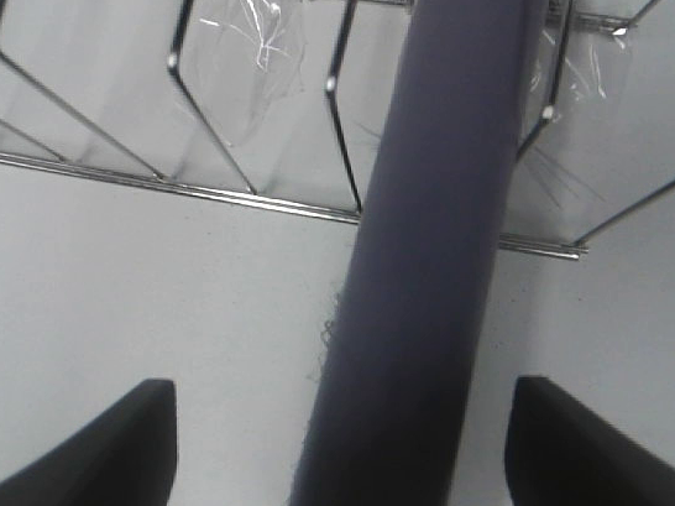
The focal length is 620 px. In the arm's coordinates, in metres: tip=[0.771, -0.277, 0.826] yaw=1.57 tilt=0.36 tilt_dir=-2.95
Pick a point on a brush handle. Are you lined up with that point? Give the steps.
Brush handle: at (428, 296)
Going straight down, the gripper lands at: (342, 421)
Offset right in the image ≈ 0.017 m
Offset up in the image ≈ 0.025 m
Image right, in the arm's axes = (cos(yaw), sin(yaw)) = (cos(1.57), sin(1.57)) = (0.001, 1.000)
Image up, in the arm's axes = (-sin(yaw), cos(yaw)) = (-1.000, 0.001)
Move = offset right × image right + offset up × image up = 0.017 × (0.001, 1.000) + 0.025 × (-1.000, 0.001) = (-0.025, 0.017) m
Goal = tip + move = (0.771, -0.277) + (-0.025, 0.017) = (0.746, -0.260) m
Length of the move = √((-0.025)² + 0.017²) = 0.030 m
Lined up (within 0.02 m)? 0.030 ≥ 0.02, so no
